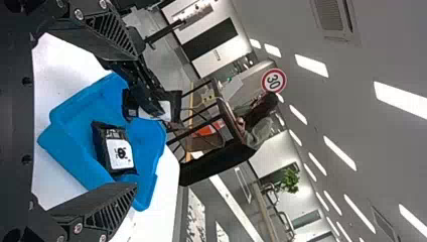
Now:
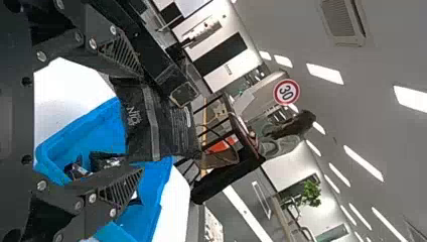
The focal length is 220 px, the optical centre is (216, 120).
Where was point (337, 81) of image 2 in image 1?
[323, 73]
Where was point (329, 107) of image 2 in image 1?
[313, 98]
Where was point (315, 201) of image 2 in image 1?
[293, 188]
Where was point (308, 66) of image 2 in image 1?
[296, 57]
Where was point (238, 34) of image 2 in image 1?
[229, 20]
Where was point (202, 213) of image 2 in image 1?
[186, 194]
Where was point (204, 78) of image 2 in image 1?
[193, 62]
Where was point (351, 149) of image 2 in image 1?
[330, 140]
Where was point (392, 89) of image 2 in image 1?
[372, 84]
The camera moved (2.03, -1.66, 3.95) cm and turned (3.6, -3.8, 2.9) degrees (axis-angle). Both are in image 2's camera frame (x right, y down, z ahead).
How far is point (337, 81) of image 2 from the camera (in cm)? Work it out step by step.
In image 1: (323, 73)
Lens distortion: small
With the camera's turn undone = (323, 73) rotated by (-3.6, 3.8, -2.9) degrees = (338, 80)
Shift in x = 338 - 337 = 1 px, too small to triangulate
Estimated depth: about 375.5 cm
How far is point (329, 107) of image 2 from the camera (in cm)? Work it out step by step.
In image 1: (313, 98)
Lens distortion: small
With the camera's turn undone = (313, 98) rotated by (-3.6, 3.8, -2.9) degrees = (329, 106)
Shift in y = 106 - 107 = -1 px, too small to triangulate
Estimated depth: about 466.0 cm
